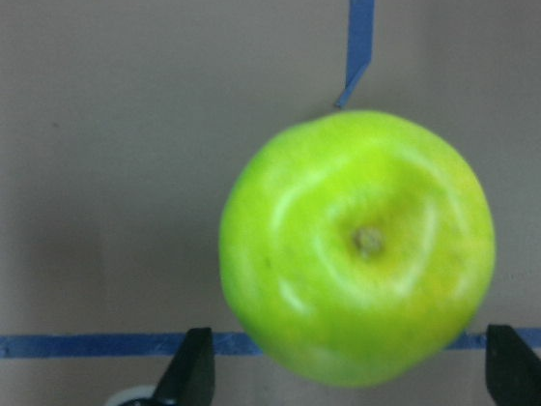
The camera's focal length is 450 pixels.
left-right and up-down from the gripper's centerline to the green apple located at 357,236:
0.1 in to the right / 1.6 in up
the green apple located at 357,236 camera distance:
5.4 in
